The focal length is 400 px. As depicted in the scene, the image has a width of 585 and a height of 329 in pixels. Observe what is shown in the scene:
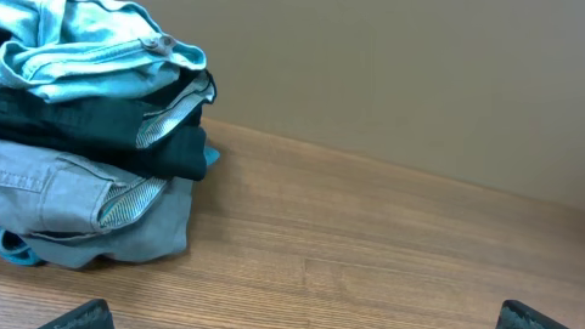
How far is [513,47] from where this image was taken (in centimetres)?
56.3

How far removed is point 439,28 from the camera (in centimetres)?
54.8

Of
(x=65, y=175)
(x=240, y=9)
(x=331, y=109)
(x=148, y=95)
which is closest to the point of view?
(x=65, y=175)

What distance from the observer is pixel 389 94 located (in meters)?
0.595

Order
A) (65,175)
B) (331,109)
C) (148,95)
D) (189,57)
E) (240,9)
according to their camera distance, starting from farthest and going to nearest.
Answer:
1. (331,109)
2. (240,9)
3. (189,57)
4. (148,95)
5. (65,175)

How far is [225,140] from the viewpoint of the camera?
0.557 metres

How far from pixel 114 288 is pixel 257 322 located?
0.360 ft

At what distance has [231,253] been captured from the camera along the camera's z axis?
0.364 m

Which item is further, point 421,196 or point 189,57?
point 421,196

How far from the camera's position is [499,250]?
508 mm

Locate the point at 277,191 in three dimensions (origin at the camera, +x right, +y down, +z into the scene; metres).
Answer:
(-0.017, 0.033, 0.480)

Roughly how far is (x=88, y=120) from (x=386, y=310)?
0.292m

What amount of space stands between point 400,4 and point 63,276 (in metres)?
0.494

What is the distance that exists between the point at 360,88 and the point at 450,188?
225 millimetres

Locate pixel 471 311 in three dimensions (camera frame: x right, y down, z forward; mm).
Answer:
(181, 149, 385)

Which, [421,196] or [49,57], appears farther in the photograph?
[421,196]

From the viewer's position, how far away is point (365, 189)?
54.8cm

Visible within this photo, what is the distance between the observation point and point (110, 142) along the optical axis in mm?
287

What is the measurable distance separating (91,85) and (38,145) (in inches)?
2.23

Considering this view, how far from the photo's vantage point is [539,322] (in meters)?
0.076

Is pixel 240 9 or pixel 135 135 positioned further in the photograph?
pixel 240 9

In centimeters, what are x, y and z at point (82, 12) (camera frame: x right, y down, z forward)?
(-16.3, -11.8, 31.7)

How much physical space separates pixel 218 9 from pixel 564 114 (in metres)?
0.558
